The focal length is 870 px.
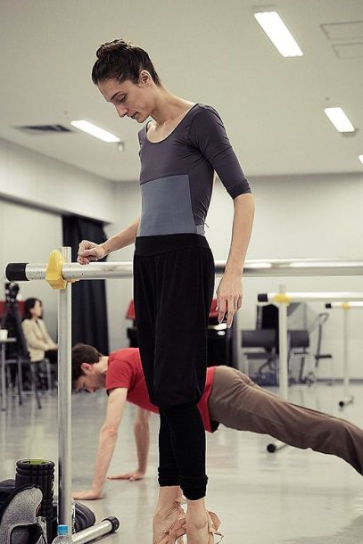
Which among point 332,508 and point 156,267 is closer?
point 156,267

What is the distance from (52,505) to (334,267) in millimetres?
1045

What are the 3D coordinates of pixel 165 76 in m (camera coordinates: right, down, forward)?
(-0.13, -1.58, 7.08)

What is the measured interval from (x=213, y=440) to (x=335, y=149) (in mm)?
5744

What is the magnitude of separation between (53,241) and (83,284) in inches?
36.0

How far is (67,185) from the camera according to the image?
1135cm

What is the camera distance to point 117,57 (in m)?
2.11

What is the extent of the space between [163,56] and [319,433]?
3921 mm

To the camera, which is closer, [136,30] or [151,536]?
[151,536]

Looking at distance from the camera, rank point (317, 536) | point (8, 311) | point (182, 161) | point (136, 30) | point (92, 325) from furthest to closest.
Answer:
point (92, 325)
point (8, 311)
point (136, 30)
point (317, 536)
point (182, 161)

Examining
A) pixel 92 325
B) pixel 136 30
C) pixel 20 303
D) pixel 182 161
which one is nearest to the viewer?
pixel 182 161

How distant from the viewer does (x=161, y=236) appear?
7.07ft

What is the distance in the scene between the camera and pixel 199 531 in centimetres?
217

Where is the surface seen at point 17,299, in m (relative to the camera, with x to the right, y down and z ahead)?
(-1.90, 0.31, 10.13)

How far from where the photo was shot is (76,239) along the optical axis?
1207 centimetres

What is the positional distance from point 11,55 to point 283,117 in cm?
312

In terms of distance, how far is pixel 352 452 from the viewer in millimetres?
3299

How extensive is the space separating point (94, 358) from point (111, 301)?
926 centimetres

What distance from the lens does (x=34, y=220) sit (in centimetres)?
1107

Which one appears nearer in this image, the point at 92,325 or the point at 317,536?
the point at 317,536

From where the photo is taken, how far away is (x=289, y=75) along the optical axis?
276 inches

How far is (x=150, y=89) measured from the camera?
84.9 inches

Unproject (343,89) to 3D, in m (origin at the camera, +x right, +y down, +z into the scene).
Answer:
(1.38, -1.55, 7.44)
